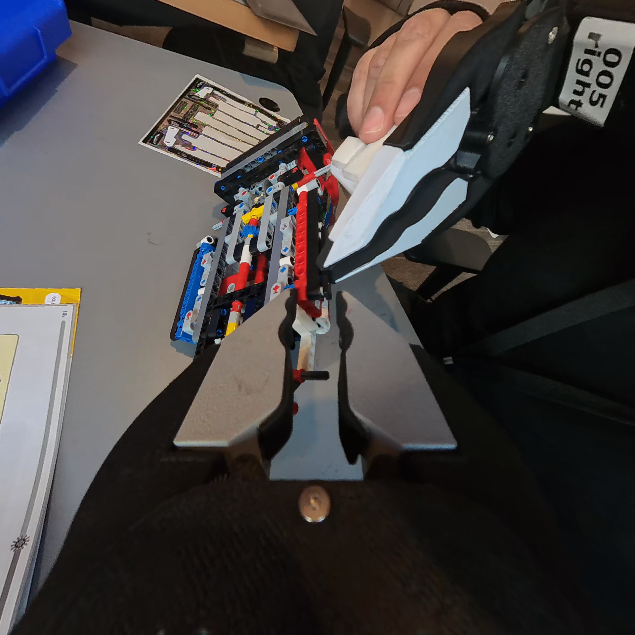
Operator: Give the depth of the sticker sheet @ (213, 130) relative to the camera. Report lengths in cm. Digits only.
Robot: 35.1
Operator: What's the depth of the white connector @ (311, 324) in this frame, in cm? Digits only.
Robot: 16.2
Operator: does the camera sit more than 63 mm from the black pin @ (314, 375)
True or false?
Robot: true
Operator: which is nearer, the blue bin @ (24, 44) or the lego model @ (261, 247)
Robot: lego model
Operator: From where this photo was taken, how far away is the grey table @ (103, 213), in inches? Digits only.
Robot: 9.5
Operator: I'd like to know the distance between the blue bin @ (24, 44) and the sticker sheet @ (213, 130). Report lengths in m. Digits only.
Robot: 0.168
